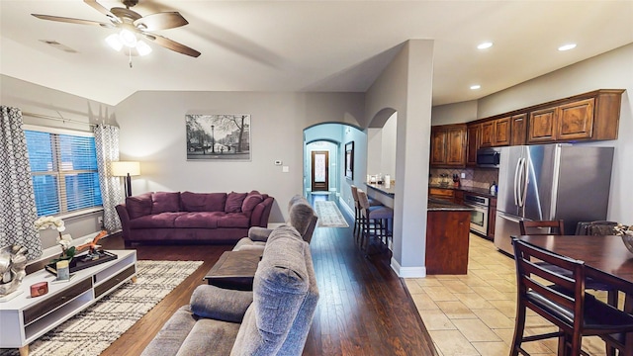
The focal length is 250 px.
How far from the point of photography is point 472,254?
13.0 feet

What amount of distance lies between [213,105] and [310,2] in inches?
142

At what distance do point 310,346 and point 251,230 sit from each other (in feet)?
5.63

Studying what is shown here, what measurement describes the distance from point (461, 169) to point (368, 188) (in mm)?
2384

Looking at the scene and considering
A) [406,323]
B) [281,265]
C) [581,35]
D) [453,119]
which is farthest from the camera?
[453,119]

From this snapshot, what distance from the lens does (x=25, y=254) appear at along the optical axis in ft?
6.93

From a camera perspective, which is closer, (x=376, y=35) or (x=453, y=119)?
(x=376, y=35)

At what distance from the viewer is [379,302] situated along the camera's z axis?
2635 mm

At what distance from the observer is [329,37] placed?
292 centimetres

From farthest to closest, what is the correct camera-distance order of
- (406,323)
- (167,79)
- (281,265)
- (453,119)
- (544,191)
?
(453,119), (167,79), (544,191), (406,323), (281,265)

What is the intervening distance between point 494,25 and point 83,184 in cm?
667

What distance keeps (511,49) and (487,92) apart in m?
2.13

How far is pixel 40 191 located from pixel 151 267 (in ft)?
7.48

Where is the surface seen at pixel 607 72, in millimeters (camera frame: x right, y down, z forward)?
(3678, -1330, 3184)

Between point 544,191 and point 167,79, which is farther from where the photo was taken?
point 167,79

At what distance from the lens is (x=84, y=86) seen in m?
4.27

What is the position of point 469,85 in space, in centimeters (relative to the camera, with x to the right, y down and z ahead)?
(285, -173, 470)

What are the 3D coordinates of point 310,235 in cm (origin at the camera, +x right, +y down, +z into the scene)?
(-7, 63, 275)

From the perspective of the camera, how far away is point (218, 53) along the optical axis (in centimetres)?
341

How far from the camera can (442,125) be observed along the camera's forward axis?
5.99m

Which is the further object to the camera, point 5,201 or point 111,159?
point 111,159

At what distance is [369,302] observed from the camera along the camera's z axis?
8.64 feet

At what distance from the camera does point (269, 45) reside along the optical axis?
10.4 ft
